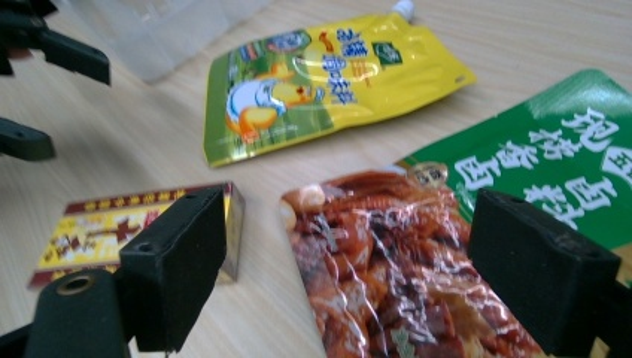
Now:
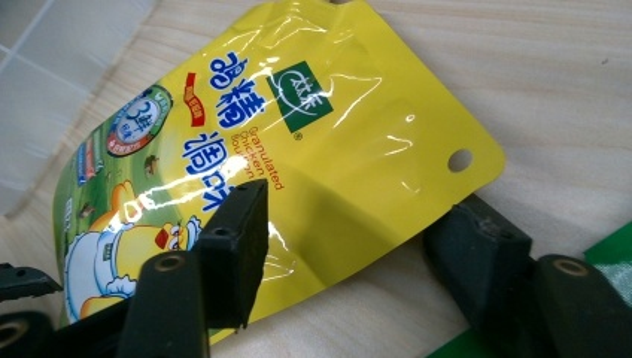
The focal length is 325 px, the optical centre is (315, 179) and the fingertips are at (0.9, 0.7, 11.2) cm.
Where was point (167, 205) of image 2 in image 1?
[307, 77]
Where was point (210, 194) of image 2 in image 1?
[333, 78]
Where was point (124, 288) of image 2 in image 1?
[276, 105]
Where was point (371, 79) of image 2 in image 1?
[424, 56]
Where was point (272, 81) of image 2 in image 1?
[373, 45]
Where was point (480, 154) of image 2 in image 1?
[468, 77]
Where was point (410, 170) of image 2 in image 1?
[437, 83]
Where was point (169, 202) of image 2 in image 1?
[308, 76]
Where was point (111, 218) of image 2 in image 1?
[270, 76]
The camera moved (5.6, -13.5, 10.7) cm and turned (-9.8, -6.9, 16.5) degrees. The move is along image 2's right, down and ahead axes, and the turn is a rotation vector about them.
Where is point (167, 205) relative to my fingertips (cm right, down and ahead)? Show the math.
In image 1: (307, 77)
Lens distortion: small
Corrected for the turn = (307, 77) rotated by (9.8, 6.9, -16.5) degrees = (307, 14)
Parallax in y = 14 - 205 = -191 px
Pixels from centre = 14 - 179 = -165 px
Depth = (focal length × move down - pixels from centre × move ahead) / parallax = (325 × (-13.5) - (-165) × 10.7) / (-191) = (-4387.5 - (-1765.5)) / (-191) = -2622 / (-191) = 13.7 cm
Right of the camera = (x - centre x) × depth / focal length = (167 - 315) × 13.7 / 325 = -6.2 cm
Down from the camera = (y - centre y) × depth / focal length = (205 - 179) × 13.7 / 325 = 1.1 cm
From the fingertips = (right, down, depth) - fingertips = (-6.2, 1.1, 13.7) - (0.9, 0.7, 11.2) = (-7.1, 0.4, 2.5) cm
Would the fingertips close on that exact spot? no
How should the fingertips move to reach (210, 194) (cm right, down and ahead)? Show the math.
In image 1: (333, 78)
Lens distortion: small
Corrected for the turn = (333, 78) rotated by (9.8, 6.9, -16.5) degrees = (335, 5)
Parallax in y = 5 - 194 = -189 px
Pixels from centre = 5 - 179 = -174 px
Depth = (focal length × move down - pixels from centre × move ahead) / parallax = (325 × (-13.5) - (-174) × 10.7) / (-189) = (-4387.5 - (-1861.8)) / (-189) = -2525.7 / (-189) = 13.4 cm
Right of the camera = (x - centre x) × depth / focal length = (210 - 315) × 13.4 / 325 = -4.3 cm
Down from the camera = (y - centre y) × depth / focal length = (194 - 179) × 13.4 / 325 = 0.6 cm
From the fingertips = (right, down, depth) - fingertips = (-4.3, 0.6, 13.4) - (0.9, 0.7, 11.2) = (-5.2, -0.1, 2.2) cm
Would the fingertips close on that exact spot? no
